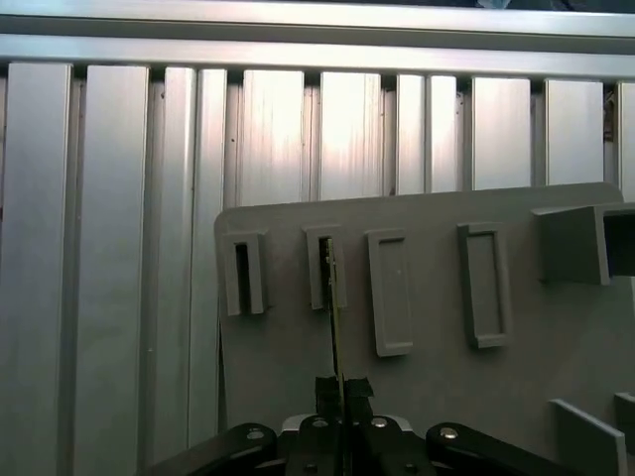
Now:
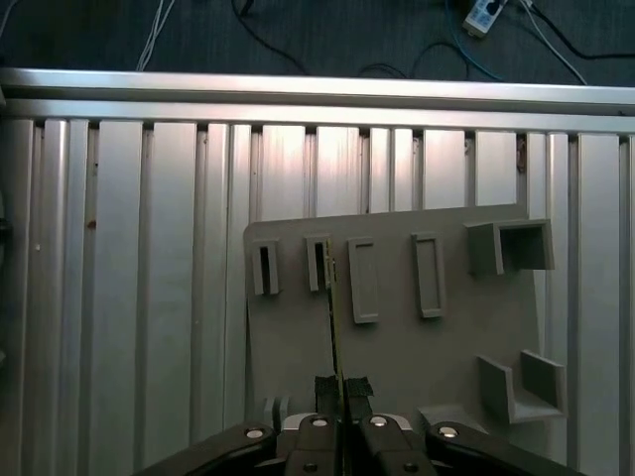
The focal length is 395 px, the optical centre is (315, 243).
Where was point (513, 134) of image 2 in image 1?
[599, 84]
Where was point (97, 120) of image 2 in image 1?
[6, 62]
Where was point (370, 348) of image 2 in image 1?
[399, 391]
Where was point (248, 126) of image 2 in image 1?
[223, 71]
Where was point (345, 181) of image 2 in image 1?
[361, 152]
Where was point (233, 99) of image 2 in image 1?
[203, 36]
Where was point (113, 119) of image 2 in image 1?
[28, 61]
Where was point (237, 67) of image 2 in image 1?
hidden
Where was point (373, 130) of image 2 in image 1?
[401, 78]
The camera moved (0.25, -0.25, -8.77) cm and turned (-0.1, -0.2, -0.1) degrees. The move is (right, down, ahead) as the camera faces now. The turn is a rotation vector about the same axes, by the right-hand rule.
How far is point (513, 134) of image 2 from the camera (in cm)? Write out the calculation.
In image 1: (599, 84)
Lens distortion: small
Corrected for the turn = (599, 84) rotated by (0.1, 0.2, 0.1) degrees = (602, 83)
Shift in x = 602 - 513 = 89 px
Pixels from centre = 602 - 315 = 287 px
Depth = (focal length * move right - pixels from centre * move ahead) / shift = (395 * 0.25 - 287 * (-8.77)) / 89 = (98.75 - (-2516.99)) / 89 = 2615.74 / 89 = 29.4 cm
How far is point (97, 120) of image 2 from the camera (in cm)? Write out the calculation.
In image 1: (6, 62)
Lens distortion: small
Corrected for the turn = (6, 62) rotated by (0.1, 0.2, 0.1) degrees = (8, 61)
Shift in x = 8 - 97 = -89 px
Pixels from centre = 8 - 315 = -307 px
Depth = (focal length * move right - pixels from centre * move ahead) / shift = (395 * 0.25 - (-307) * (-8.77)) / (-89) = (98.75 - 2692.39) / (-89) = -2593.64 / (-89) = 29.1 cm
